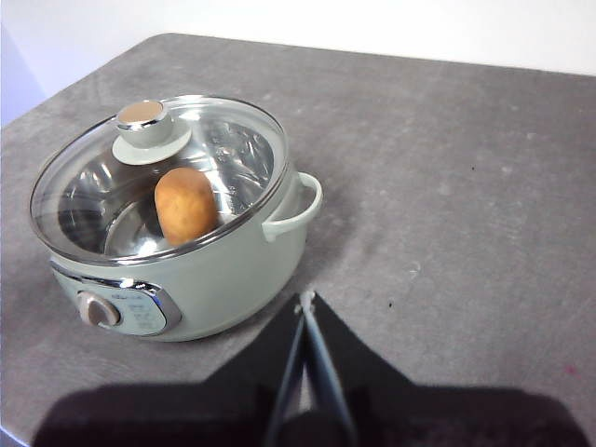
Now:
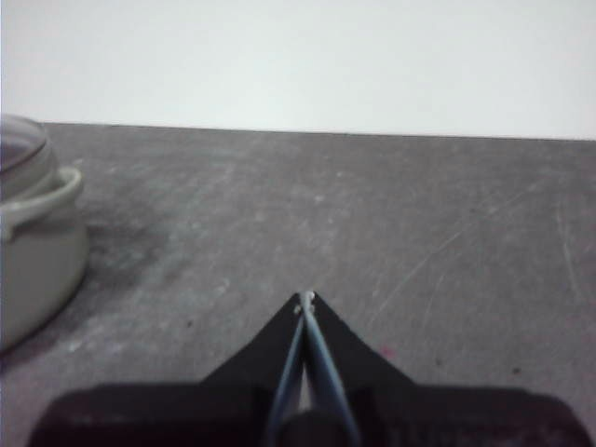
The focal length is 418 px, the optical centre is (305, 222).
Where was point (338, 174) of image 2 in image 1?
[529, 136]
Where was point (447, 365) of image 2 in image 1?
out of view
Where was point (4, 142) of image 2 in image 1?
[243, 130]
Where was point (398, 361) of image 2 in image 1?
[581, 382]
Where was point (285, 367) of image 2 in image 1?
on the gripper
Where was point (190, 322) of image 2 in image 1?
[391, 303]
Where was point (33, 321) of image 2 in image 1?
[279, 290]
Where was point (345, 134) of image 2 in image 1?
[539, 71]
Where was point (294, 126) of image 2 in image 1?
[478, 56]
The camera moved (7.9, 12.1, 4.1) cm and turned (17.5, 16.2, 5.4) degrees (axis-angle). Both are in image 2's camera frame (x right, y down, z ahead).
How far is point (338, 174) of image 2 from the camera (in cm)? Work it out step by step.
Match in image 1: (529, 136)
Lens distortion: small
Corrected for the turn = (529, 136) rotated by (-17.5, -16.2, -5.4) degrees = (388, 255)
Parallax in y = 255 - 174 = 81 px
Pixels from centre = 255 - 222 = 33 px
Depth = (focal length * move down - pixels from centre * move ahead) / parallax = (418 * 12.1 - 33 * 4.1) / 81 = (5057.8 - 135.3) / 81 = 4922.5 / 81 = 60.8 cm
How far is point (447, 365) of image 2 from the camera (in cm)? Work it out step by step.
Match in image 1: out of view, so can't triangulate
Estimated depth ≈ 30.2 cm
